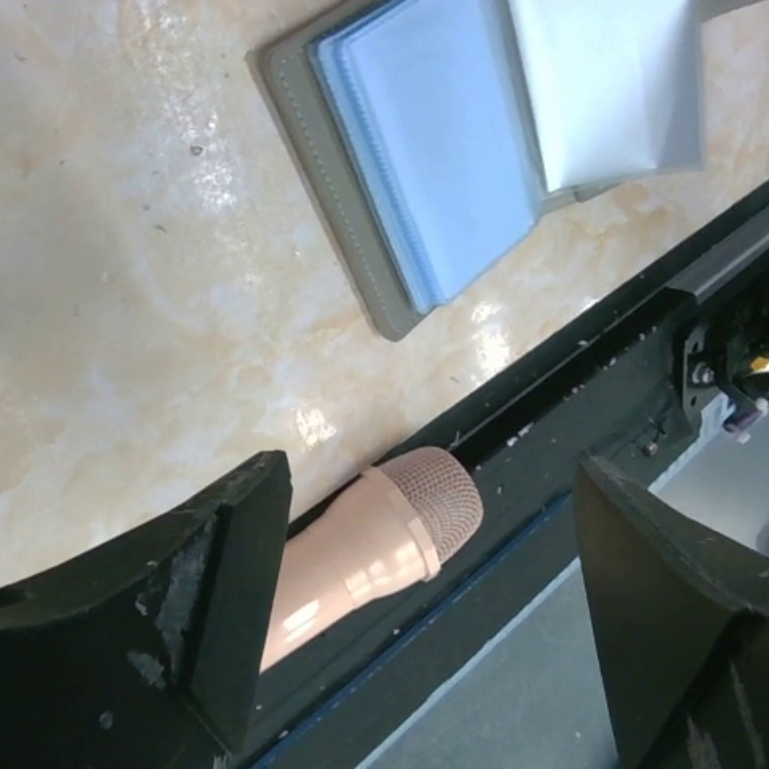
Measured sideways from the fingers, the position of the pink microphone is 0.9 cm left.
In the pointing direction, the distance still to close between the jaws and the pink microphone is 4.3 cm.
